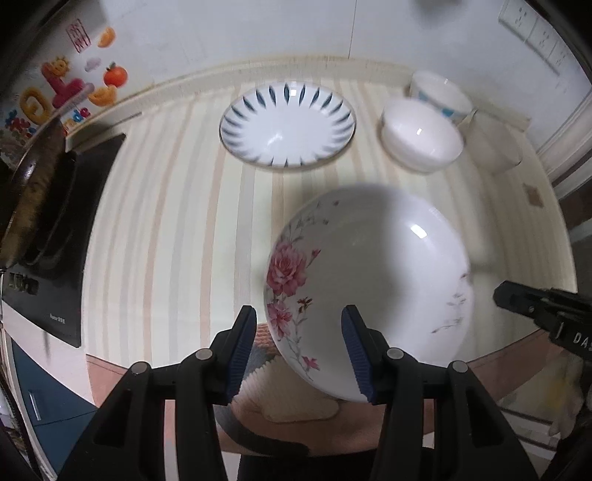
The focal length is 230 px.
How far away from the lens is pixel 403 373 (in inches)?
2.47

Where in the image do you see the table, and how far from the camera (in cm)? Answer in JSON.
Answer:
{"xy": [167, 222], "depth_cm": 28.9}

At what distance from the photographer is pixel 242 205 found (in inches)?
11.44

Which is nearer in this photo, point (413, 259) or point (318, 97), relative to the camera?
point (413, 259)

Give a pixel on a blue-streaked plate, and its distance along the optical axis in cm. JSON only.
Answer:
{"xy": [288, 126], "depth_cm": 32.8}

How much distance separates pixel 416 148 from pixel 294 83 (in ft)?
0.780

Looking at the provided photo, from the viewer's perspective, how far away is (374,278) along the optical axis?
0.244 m

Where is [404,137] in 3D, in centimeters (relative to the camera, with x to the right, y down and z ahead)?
(14.8, -15.7, 26.5)

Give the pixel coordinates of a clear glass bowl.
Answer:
[494,143]

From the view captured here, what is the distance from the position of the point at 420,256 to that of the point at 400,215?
0.052 metres

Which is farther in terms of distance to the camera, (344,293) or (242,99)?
(242,99)

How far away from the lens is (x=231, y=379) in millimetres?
70

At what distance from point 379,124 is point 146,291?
1.454ft

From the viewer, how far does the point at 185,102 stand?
14.43 inches

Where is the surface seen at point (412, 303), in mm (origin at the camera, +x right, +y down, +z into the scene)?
(128, 60, 231)

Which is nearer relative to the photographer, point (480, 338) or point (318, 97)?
point (480, 338)

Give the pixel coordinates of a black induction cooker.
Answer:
(63,237)

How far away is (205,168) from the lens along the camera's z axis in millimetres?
311

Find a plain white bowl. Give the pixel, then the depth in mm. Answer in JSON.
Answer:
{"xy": [422, 135], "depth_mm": 282}

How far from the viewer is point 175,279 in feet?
0.872

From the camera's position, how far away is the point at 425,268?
231 mm

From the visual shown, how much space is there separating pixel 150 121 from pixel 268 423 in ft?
1.918
